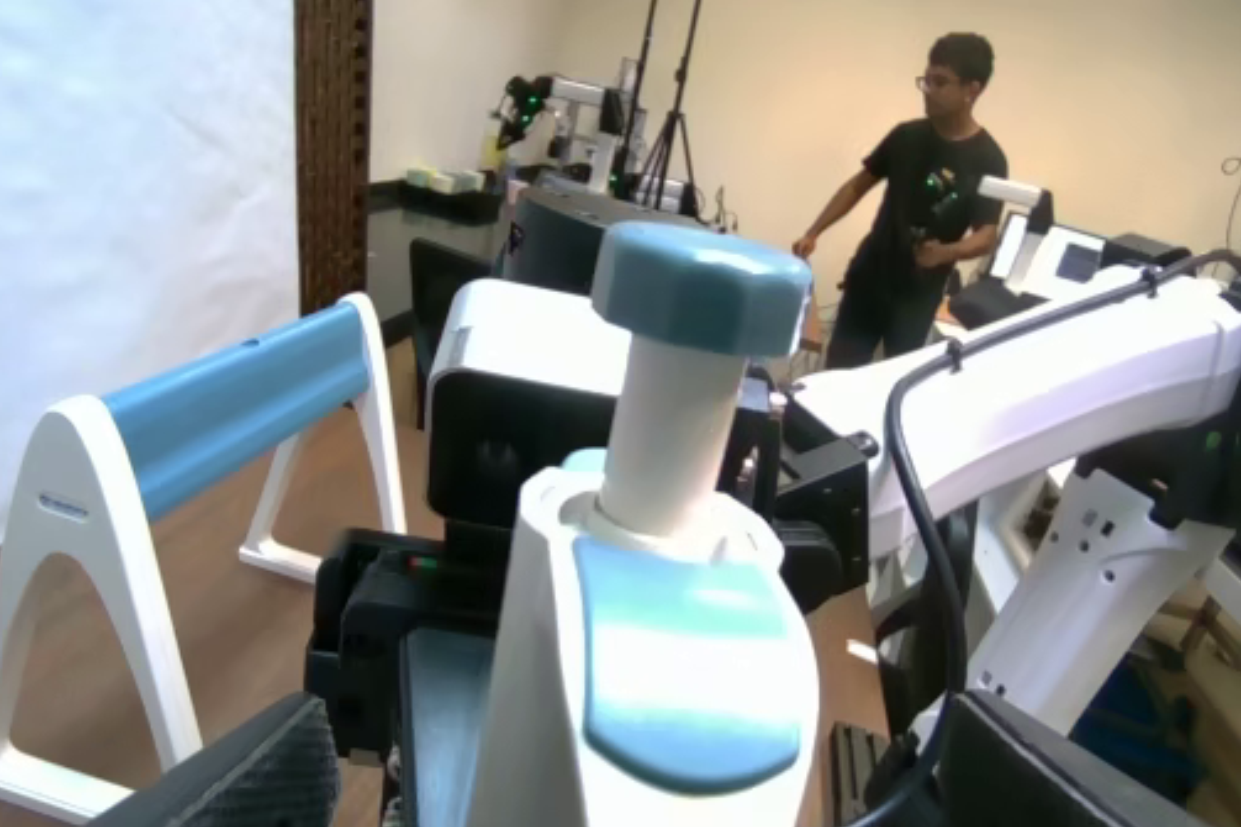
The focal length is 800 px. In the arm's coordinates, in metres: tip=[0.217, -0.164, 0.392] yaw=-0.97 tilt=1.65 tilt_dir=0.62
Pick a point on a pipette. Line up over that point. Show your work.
Pipette: at (659, 613)
Going straight down, the gripper lands at: (620, 741)
Gap right in the picture ≈ -0.002 m
Gap up in the picture ≈ -0.014 m (measured in the arm's xy plane; from this camera angle, the point appears above the landing spot)
Picture right, in the arm's axes = (cos(yaw), sin(yaw)) = (cos(-0.97), sin(-0.97)) = (0.565, -0.825)
Picture up, in the arm's axes = (-sin(yaw), cos(yaw)) = (0.825, 0.565)
Move = gap right × picture right + gap up × picture up = -0.002 × (0.565, -0.825) + (-0.014) × (0.825, 0.565) = (-0.013, -0.006) m
New position = tip + move = (0.217, -0.164) + (-0.013, -0.006) = (0.204, -0.170) m
Length of the move = √((-0.013)² + (-0.006)²) = 0.014 m
Lined up before the move (within 0.02 m)? 0.014 < 0.02, so yes
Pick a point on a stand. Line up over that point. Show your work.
Stand: at (191, 467)
Going straight down, the gripper lands at: (620, 741)
Gap right in the picture ≈ -0.234 m
Gap up in the picture ≈ 0.327 m
Picture right, in the arm's axes = (cos(yaw), sin(yaw)) = (cos(-0.97), sin(-0.97)) = (0.565, -0.825)
Picture up, in the arm's axes = (-sin(yaw), cos(yaw)) = (0.825, 0.565)
Move = gap right × picture right + gap up × picture up = -0.234 × (0.565, -0.825) + 0.327 × (0.825, 0.565) = (0.138, 0.378) m
New position = tip + move = (0.217, -0.164) + (0.138, 0.378) = (0.355, 0.214) m
Length of the move = √(0.138² + 0.378²) = 0.402 m
Lined up before the move (within 0.02 m)? 0.402 ≥ 0.02, so no
